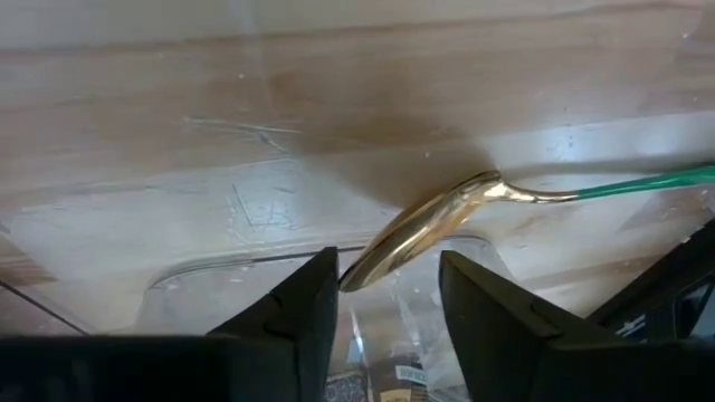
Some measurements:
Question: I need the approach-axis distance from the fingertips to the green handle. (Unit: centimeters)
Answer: 4.8

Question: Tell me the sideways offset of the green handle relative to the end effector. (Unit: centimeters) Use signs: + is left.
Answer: -13.0

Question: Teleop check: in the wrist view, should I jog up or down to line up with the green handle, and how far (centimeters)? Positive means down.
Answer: -1.3

